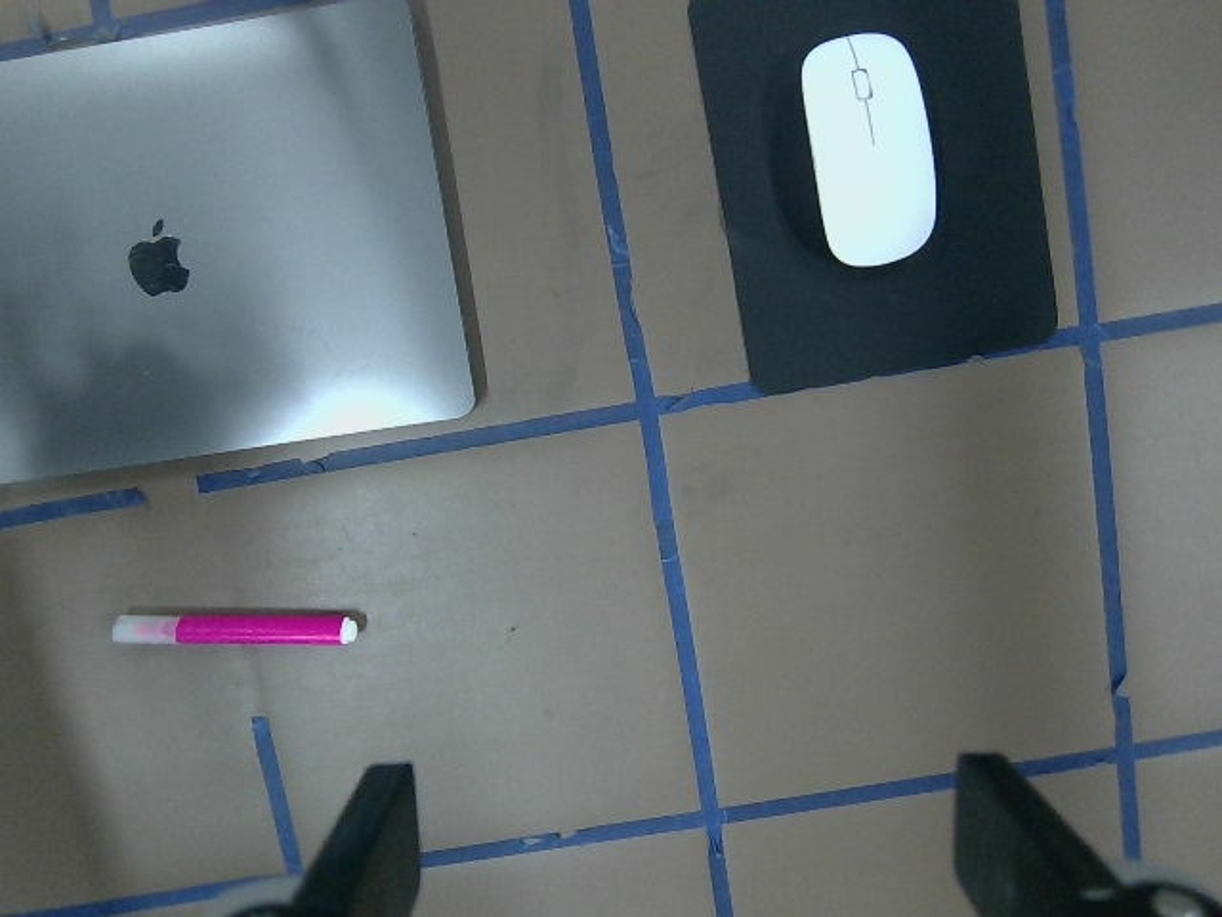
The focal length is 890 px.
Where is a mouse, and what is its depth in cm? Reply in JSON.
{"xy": [863, 100], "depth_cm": 43.0}
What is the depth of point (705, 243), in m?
0.459
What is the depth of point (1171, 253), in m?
0.460
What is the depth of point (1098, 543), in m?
0.485
